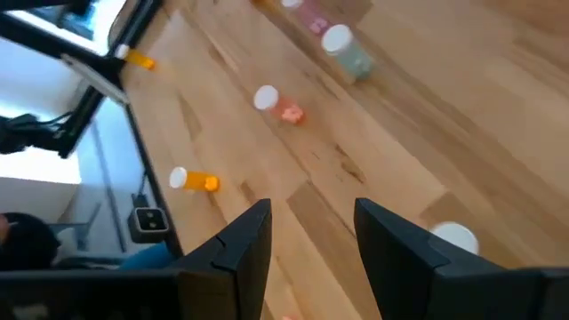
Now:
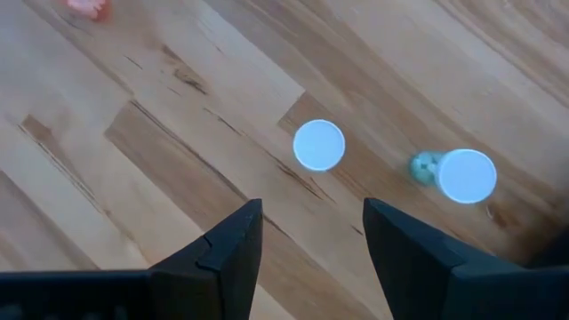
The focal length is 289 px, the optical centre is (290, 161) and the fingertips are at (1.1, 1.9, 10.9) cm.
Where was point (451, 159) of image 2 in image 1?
out of view
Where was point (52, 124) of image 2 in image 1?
[256, 189]
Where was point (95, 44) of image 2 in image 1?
[292, 140]
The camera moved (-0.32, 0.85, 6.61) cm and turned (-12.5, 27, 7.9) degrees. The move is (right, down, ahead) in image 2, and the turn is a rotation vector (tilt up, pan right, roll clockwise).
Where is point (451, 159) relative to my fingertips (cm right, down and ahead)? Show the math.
Same point in image 1: out of view, so can't triangulate
Depth ≈ 14.0 cm
Right of the camera = (x - centre x) · depth / focal length = (451 - 290) · 14.0 / 289 = 7.8 cm
Down from the camera = (y - centre y) · depth / focal length = (159 - 161) · 14.0 / 289 = -0.1 cm
From the fingertips = (right, down, depth) - fingertips = (7.8, -0.1, 14.0) - (1.1, 1.9, 10.9) = (6.7, -2.0, 3.1) cm
Between the fingers? no
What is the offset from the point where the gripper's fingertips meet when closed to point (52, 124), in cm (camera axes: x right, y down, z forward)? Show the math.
Same point in image 1: (256, 189)
Lens distortion: too large to triangulate
Depth ≈ 23.8 cm
Right of the camera ≈ -19.9 cm
Down from the camera ≈ -3.0 cm
From the fingertips = (right, down, depth) - fingertips = (-19.9, -3.0, 23.8) - (1.1, 1.9, 10.9) = (-21.0, -4.9, 12.9) cm
Between the fingers? no
